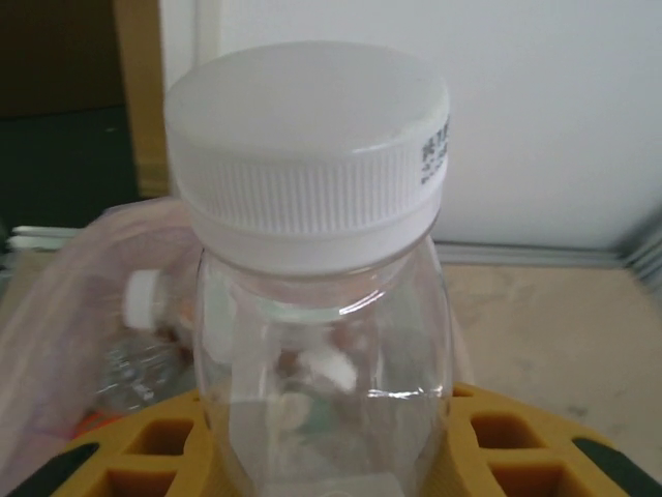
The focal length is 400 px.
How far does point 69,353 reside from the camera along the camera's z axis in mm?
271

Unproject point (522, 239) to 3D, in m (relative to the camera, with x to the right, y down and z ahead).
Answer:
(0.420, -0.013, 0.860)

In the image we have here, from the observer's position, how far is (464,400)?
0.250 ft

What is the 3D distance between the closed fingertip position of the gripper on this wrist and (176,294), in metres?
0.224

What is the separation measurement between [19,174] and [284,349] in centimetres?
178.5

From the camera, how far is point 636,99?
613 mm

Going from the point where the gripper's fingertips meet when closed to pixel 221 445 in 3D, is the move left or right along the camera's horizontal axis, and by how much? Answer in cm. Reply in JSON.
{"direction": "left", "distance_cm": 1.7}

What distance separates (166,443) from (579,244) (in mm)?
1039

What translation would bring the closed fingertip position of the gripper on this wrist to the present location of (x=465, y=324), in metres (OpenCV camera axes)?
(0.224, 0.093, 0.558)

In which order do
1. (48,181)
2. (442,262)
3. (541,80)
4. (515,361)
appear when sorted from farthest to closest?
(48,181) > (442,262) > (515,361) > (541,80)

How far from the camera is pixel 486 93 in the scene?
568mm

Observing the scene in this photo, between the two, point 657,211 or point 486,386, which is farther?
point 657,211

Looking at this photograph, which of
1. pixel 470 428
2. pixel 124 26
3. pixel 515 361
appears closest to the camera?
pixel 470 428

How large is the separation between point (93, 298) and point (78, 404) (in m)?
0.071

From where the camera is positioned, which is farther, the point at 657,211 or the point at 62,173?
the point at 62,173

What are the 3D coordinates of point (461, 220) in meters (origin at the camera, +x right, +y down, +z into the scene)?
(0.262, -0.050, 0.781)

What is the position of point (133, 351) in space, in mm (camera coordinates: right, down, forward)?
(-134, 73, 278)

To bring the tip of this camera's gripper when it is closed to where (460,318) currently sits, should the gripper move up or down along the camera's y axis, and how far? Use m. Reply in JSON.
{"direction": "down", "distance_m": 0.084}

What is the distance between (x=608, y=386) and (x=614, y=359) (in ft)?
0.205

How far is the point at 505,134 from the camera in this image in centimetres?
63.1

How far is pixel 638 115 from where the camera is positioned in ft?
2.093

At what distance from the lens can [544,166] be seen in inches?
27.47

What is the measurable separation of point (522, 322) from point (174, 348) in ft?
1.966

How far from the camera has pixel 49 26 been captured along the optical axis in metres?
1.402

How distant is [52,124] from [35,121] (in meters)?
0.061

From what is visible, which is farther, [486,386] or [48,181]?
[48,181]

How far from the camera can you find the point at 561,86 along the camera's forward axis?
1.882 feet
